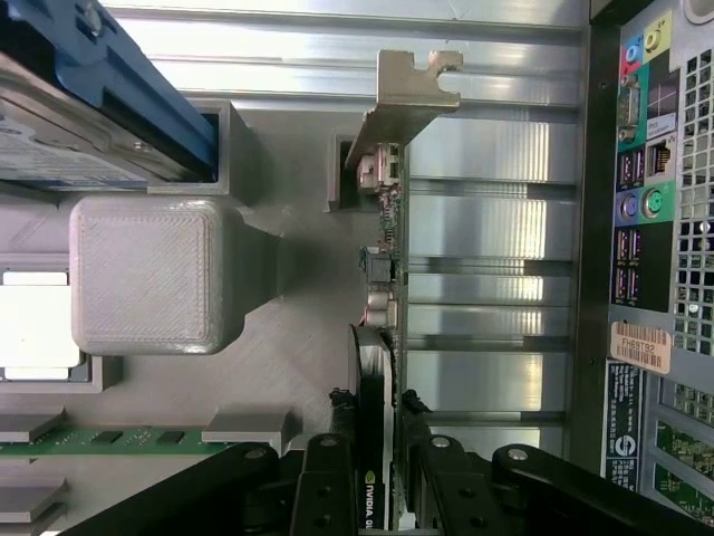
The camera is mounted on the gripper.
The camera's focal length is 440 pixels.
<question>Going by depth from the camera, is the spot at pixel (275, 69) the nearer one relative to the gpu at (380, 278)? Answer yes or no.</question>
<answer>no</answer>
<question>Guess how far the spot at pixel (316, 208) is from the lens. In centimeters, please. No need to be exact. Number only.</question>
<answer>22</answer>
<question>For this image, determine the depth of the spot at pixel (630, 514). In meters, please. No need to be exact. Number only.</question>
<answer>0.08</answer>
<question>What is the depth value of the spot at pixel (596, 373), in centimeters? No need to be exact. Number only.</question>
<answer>21</answer>
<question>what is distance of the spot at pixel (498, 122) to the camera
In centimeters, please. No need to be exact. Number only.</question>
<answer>22</answer>
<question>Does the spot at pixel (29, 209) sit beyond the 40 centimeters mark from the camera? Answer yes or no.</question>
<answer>no</answer>
